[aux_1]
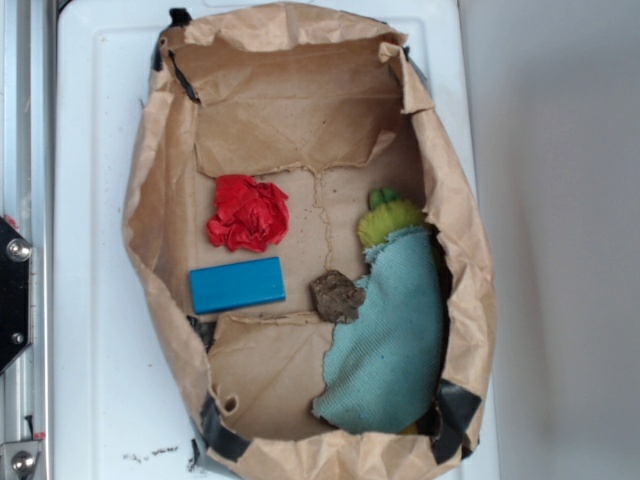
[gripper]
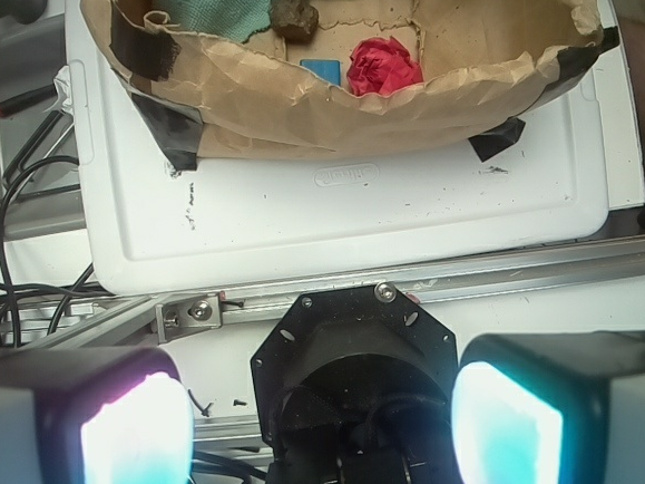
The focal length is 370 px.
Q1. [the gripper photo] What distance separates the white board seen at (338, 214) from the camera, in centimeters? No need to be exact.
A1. 29 cm

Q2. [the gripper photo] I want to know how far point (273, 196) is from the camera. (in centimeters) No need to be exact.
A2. 28 cm

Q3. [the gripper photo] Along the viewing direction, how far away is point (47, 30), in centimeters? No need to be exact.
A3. 31 cm

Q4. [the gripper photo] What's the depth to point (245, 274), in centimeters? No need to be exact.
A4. 28 cm

